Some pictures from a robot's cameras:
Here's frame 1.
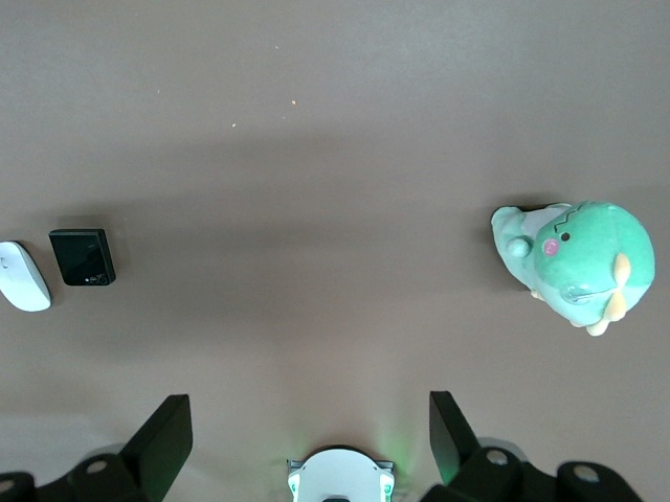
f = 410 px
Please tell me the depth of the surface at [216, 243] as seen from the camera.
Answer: 56.5 centimetres.
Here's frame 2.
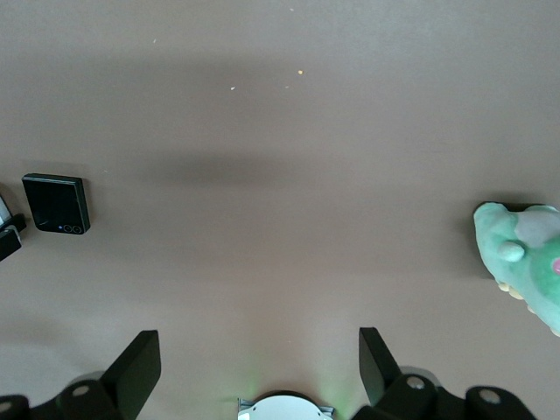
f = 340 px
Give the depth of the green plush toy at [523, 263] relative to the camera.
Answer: 36.7 centimetres.
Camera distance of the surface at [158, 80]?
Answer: 39.4 centimetres.
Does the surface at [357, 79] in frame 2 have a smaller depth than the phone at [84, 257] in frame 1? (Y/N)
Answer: Y.
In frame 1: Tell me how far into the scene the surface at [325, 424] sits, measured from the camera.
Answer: 68.1 centimetres.
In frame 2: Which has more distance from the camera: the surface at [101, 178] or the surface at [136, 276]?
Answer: The surface at [136, 276].
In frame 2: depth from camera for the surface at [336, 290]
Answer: 52.1 centimetres.
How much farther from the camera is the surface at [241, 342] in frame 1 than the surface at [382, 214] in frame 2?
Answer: 16.7 centimetres.
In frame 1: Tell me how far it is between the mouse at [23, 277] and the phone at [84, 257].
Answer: 10.2 centimetres.
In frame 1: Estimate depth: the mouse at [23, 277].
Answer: 57.8 centimetres.
